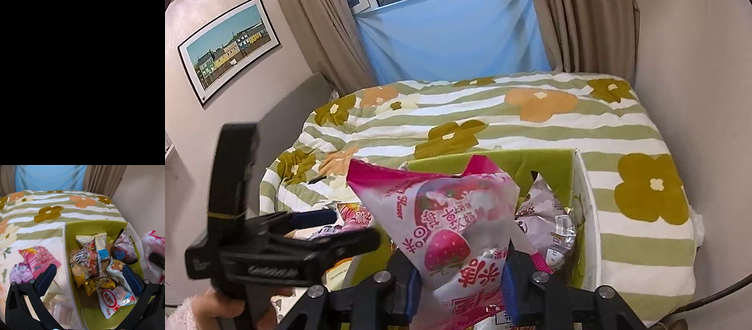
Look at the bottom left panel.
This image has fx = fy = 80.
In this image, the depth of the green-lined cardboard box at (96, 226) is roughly 258 millimetres.
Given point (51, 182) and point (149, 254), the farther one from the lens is point (51, 182).
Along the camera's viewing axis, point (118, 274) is 203 millimetres out.
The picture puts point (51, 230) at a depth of 539 millimetres.
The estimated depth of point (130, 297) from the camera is 167 millimetres.
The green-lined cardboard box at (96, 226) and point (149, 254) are 193 millimetres apart.
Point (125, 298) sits 169 millimetres from the camera.
